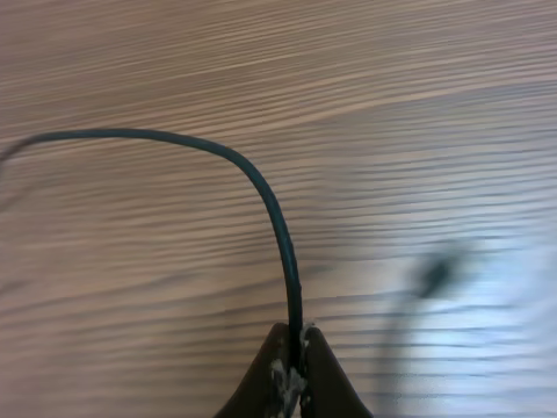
Question: How far does the camera sit from pixel (389, 89), in centimeters? Just the number.
Answer: 21.0

Question: Work out how far pixel (55, 311) is from pixel (80, 286). (in centimeters) Just the number.
Answer: 2.0

Question: Tell me how far it is between pixel (389, 89) and pixel (352, 354). (in centimeters) Just the number.
Answer: 14.3

Question: What is the Euclidean distance between pixel (49, 370) and pixel (407, 110), in centimeters? Just the number.
Answer: 24.3

Question: Tell me the distance from the viewpoint to pixel (352, 354). (in centimeters) Just the number.
Answer: 17.9

Question: How far back from the lens is pixel (407, 110), in centimeters? Just the number.
Answer: 20.4

Question: In this picture, how far from the camera is pixel (7, 254), in centimeters? Just the number.
Answer: 23.9

Question: From where this photo was taken, how far away is pixel (80, 286), in centimeters? Just the number.
Answer: 22.2

